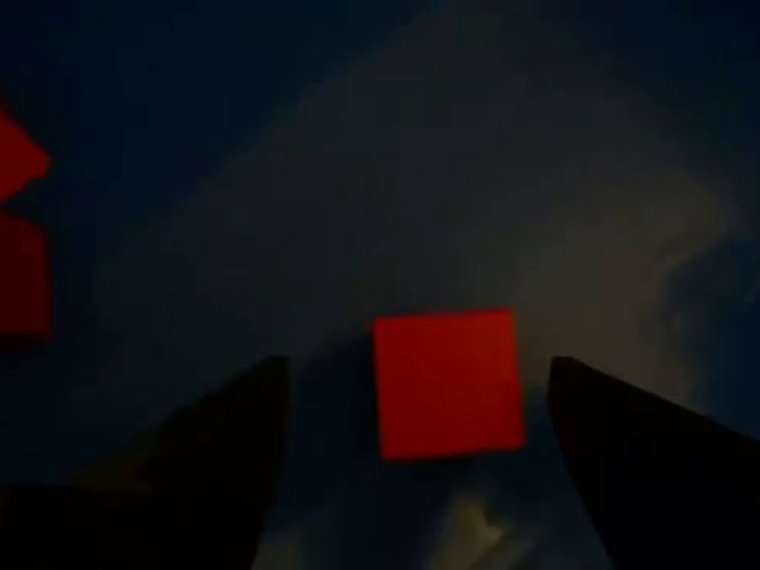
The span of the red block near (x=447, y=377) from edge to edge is 2.8 centimeters.
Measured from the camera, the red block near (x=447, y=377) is 10.2 centimeters away.
